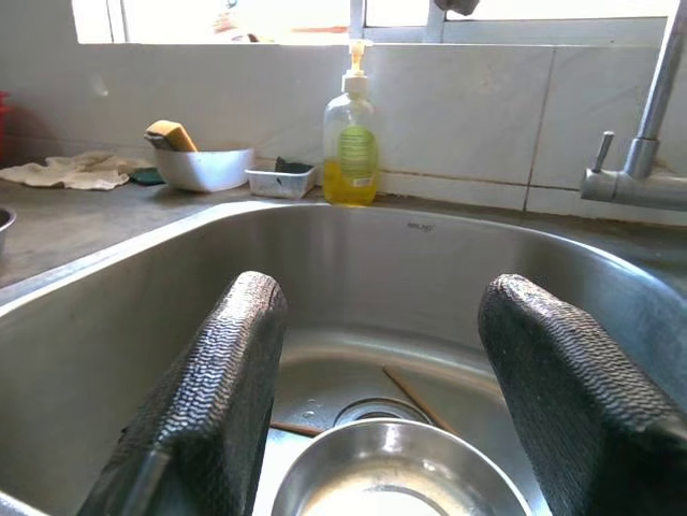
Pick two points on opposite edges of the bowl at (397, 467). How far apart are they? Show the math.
True size: about 15.0 cm
Edge pixels: (291, 467), (498, 467)
Size in the image = 498 - 291 = 207 px
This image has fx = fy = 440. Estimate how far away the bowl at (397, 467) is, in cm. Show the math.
Depth = focal length * true size / size in the image = 440 * 15.0 / 207 = 31.9 cm
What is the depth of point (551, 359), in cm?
7.2
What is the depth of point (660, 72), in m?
0.372
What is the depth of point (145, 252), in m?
0.380
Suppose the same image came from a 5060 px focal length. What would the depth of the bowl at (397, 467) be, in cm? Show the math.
Depth = focal length * true size / size in the image = 5060 * 15.0 / 207 = 366.7 cm
